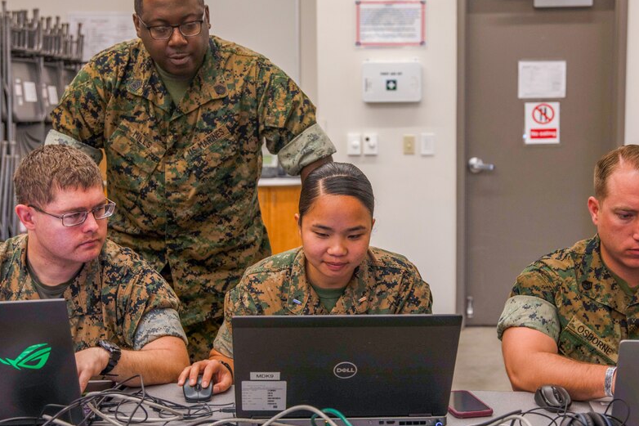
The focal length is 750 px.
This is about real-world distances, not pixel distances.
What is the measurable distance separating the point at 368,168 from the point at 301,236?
8.12ft

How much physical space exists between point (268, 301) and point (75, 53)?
4.11 metres

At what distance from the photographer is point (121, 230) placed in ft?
7.40

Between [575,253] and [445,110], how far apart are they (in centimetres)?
244

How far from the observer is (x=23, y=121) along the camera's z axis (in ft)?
15.4

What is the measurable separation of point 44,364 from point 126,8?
462 centimetres

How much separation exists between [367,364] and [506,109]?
3266mm

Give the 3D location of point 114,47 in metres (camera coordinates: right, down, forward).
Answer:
(-0.59, -0.48, 2.21)

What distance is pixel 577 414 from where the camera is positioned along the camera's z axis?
117 centimetres

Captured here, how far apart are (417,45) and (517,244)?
1.27m

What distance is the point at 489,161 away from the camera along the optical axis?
4.25 meters

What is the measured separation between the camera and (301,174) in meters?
2.22

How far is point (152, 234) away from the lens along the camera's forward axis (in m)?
2.27

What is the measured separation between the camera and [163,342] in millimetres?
1667

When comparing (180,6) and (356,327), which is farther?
(180,6)

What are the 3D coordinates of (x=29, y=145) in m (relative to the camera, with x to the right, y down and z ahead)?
(-1.81, -0.42, 4.80)

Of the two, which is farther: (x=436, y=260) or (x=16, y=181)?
(x=436, y=260)

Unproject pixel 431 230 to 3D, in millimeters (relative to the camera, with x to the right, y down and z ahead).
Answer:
(623, 101, 4170)

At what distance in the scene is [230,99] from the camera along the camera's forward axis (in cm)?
220

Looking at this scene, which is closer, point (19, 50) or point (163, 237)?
point (163, 237)

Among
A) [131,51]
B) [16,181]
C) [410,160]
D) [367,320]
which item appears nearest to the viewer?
[367,320]

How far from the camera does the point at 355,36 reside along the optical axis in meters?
4.02

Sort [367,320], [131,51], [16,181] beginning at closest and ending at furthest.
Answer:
[367,320] → [16,181] → [131,51]
